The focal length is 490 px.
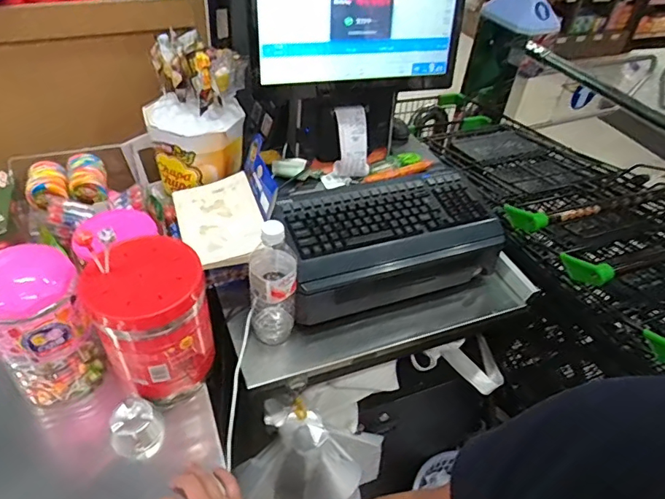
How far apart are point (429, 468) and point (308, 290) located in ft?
2.55

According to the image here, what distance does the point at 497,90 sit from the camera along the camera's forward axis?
6.116ft

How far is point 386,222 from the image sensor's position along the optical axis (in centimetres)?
86.1

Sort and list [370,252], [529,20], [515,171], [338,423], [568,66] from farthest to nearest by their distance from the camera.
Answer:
[529,20], [568,66], [515,171], [338,423], [370,252]

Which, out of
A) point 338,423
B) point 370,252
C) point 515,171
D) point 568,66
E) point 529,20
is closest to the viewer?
point 370,252

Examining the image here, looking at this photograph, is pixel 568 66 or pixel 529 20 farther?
pixel 529 20

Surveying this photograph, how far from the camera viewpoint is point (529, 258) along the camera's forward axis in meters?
1.02

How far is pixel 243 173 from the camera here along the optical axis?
36.49 inches

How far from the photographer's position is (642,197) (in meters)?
1.00

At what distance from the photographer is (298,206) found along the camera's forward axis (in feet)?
2.82

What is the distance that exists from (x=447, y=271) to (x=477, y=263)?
71mm

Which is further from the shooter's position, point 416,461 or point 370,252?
point 416,461

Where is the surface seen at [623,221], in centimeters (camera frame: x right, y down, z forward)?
(65.7, -6.3, 111.0)

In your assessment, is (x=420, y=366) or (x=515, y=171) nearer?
(x=420, y=366)

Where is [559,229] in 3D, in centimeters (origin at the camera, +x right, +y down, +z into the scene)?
(47.0, -4.2, 101.9)

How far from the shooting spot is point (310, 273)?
78.8 centimetres

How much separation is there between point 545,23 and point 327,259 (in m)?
1.30

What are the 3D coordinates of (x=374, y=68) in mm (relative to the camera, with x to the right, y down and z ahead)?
(75, -323, 876)

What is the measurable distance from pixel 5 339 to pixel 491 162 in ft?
3.73

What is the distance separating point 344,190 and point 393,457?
76.5 centimetres

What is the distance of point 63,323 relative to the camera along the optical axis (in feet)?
2.03

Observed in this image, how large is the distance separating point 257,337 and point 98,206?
355mm

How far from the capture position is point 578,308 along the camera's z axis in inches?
38.74
